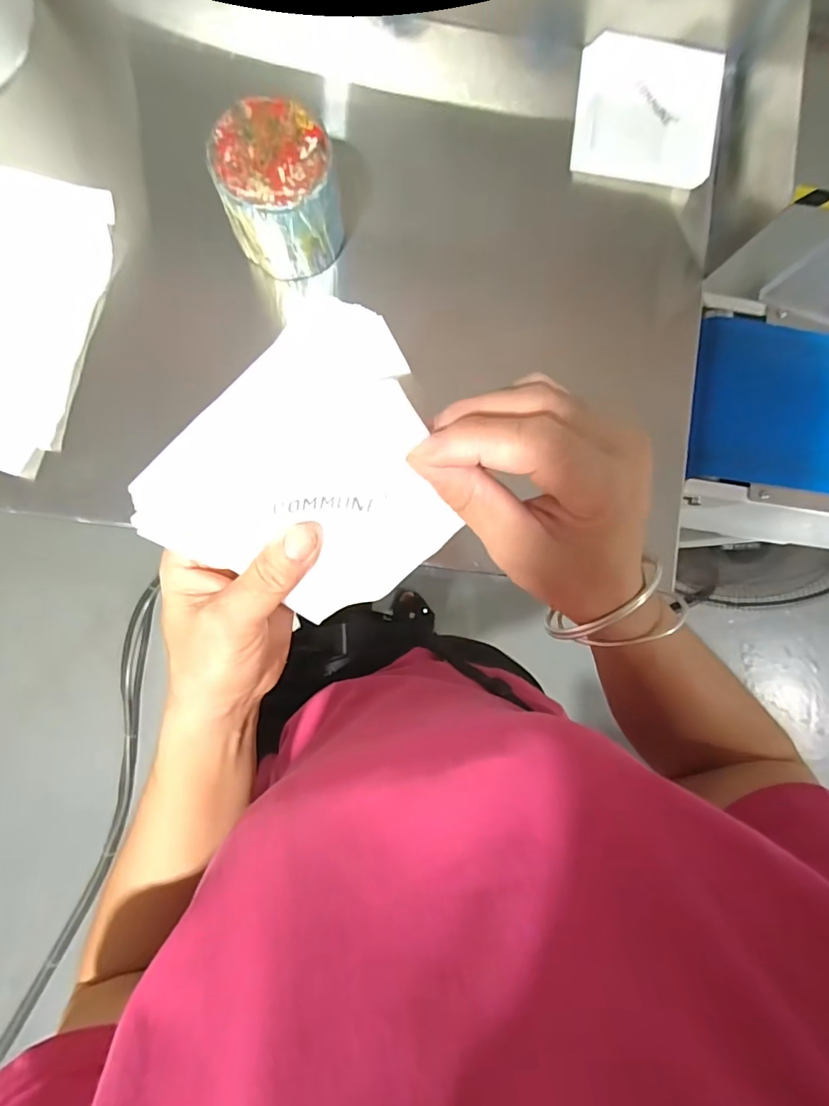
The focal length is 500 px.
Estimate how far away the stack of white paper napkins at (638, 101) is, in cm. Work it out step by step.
Edge pixels: (656, 40), (636, 183)
Actual size: about 13.4 cm
Size in pixels = sqrt((656 - 636)^2 + (183 - 40)^2) = 144 px
Depth = focal length * actual size / size in pixels = 500 * 13.4 / 144 = 46.5 cm
